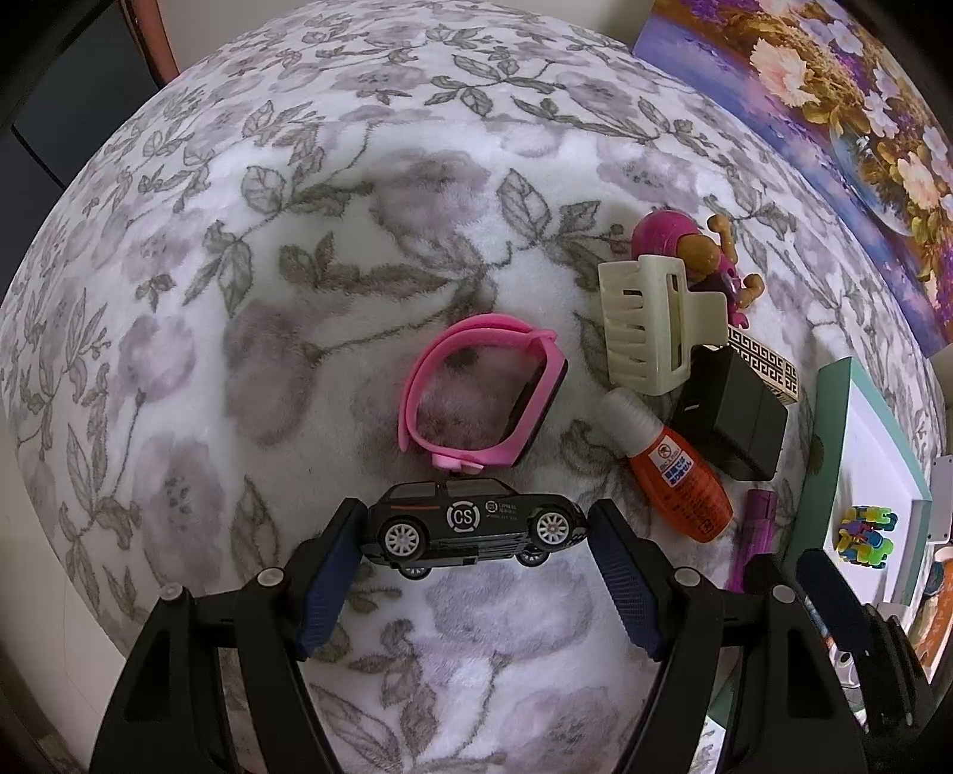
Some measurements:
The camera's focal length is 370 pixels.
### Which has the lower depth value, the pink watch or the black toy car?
black toy car

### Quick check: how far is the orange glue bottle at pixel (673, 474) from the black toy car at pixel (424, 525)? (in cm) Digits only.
9

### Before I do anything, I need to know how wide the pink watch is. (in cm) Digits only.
5

